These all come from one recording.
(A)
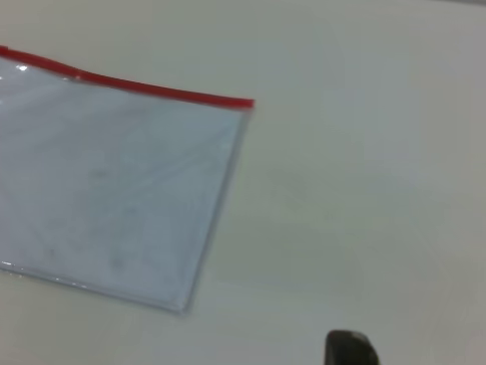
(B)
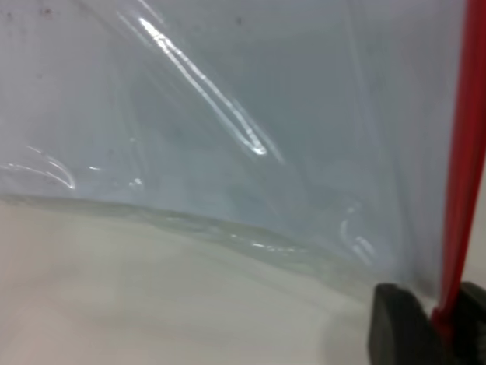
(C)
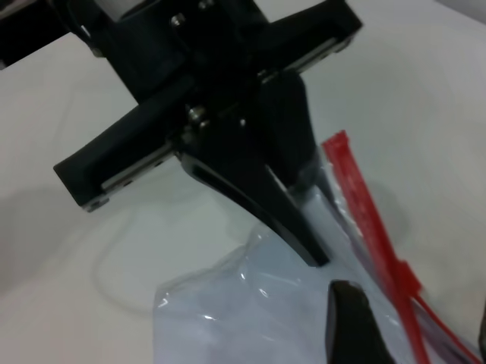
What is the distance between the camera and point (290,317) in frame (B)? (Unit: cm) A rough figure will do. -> 17 centimeters
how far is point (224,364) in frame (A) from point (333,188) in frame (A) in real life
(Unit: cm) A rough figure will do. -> 19 centimeters
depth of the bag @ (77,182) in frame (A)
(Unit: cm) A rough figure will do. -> 57 centimeters
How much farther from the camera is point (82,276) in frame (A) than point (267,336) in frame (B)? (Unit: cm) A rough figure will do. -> 35 centimeters
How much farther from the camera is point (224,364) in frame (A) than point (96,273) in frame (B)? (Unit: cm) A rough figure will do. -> 29 centimeters
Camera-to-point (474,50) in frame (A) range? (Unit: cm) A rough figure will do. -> 66 centimeters
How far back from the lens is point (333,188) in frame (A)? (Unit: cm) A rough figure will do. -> 57 centimeters
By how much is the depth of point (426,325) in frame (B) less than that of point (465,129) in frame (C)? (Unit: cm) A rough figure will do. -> 23 centimeters
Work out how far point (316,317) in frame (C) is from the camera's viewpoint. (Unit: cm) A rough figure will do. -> 28 centimeters
